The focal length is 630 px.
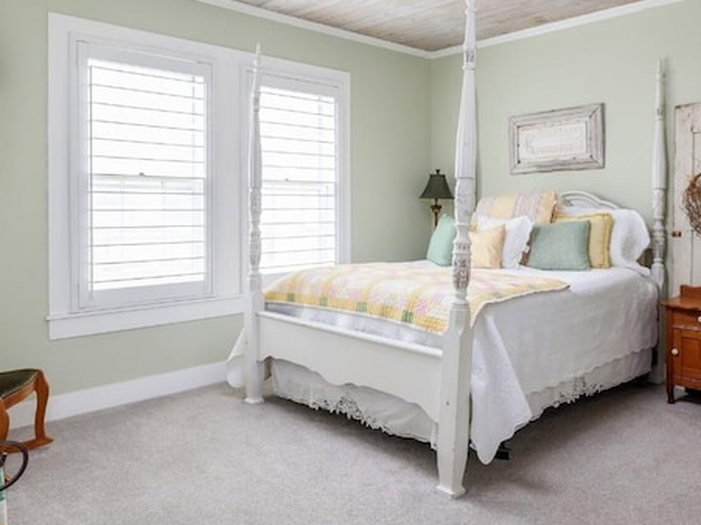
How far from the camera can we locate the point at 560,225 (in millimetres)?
4024

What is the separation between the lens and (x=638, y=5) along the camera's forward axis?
401cm

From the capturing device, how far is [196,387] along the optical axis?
4167 millimetres

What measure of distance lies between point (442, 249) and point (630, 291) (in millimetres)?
1221

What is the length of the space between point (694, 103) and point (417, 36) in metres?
2.13

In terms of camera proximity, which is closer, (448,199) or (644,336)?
(644,336)

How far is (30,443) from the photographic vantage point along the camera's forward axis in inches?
127

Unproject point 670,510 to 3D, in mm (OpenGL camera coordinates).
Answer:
(1230, -949, -2423)

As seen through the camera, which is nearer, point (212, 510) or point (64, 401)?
point (212, 510)

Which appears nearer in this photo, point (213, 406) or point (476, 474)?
point (476, 474)

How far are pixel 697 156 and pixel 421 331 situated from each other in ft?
7.55

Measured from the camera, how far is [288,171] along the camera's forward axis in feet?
14.9

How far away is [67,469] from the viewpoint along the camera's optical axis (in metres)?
2.94

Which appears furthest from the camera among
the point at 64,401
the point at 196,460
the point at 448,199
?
the point at 448,199

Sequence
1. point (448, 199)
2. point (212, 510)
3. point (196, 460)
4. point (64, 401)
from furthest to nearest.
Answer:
point (448, 199) > point (64, 401) > point (196, 460) > point (212, 510)

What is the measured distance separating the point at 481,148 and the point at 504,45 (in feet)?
2.72

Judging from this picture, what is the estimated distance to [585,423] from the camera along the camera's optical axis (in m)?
3.40

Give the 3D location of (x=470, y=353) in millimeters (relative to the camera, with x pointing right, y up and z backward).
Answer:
(499, -375, -2627)

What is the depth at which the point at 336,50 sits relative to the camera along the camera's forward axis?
4777 millimetres

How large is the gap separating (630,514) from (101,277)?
2.94 meters

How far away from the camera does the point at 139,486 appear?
9.04ft

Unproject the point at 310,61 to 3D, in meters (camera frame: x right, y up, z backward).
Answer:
(-0.30, 1.49, -4.62)

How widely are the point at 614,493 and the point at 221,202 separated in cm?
283
